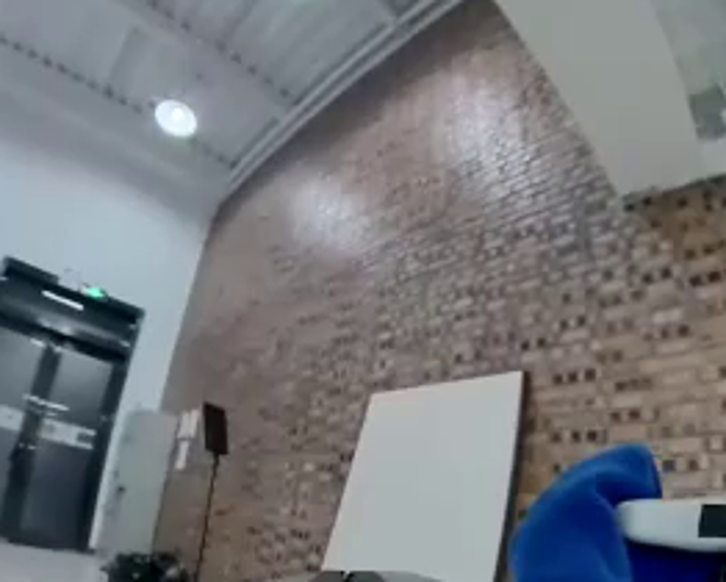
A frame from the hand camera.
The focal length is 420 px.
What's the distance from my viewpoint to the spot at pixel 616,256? About 5.5 ft.
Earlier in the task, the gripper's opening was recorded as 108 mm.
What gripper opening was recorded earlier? The recorded gripper opening was 108 mm.
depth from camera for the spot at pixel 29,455 About 12.6 ft.
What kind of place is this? A large indoor room
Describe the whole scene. A tilted view looks up at a tall brick wall with a plain white board standing in front of it. Dark double doors with a green lit sign above are on the left, near a dark panel on a thin stand. Something blue and soft-looking is at the lower right, next to a white object with a black part.
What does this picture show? It shows an indoor space with a high brick wall, a white board, dark doors and a blue item close to the camera.
